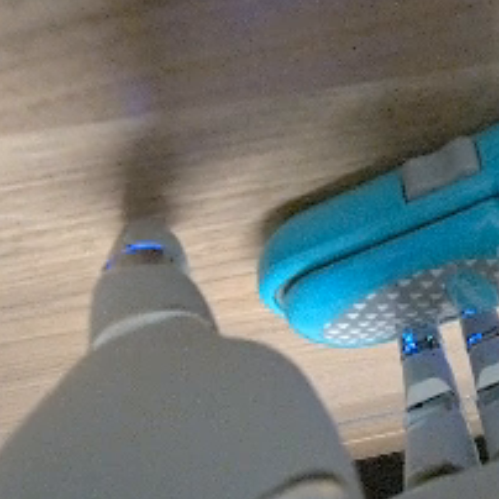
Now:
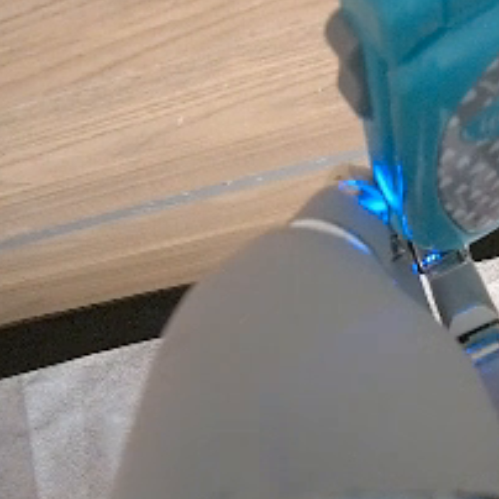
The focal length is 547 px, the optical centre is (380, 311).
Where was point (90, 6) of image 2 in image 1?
out of view
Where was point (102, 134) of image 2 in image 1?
out of view
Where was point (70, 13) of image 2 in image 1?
out of view
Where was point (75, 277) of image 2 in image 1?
out of view
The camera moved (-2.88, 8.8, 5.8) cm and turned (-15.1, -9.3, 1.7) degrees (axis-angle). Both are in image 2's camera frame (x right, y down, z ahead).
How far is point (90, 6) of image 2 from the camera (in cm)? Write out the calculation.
In image 1: out of view, so can't triangulate
Estimated depth ≈ 22.0 cm
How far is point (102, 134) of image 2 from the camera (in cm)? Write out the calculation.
In image 1: out of view, so can't triangulate
Estimated depth ≈ 31.5 cm
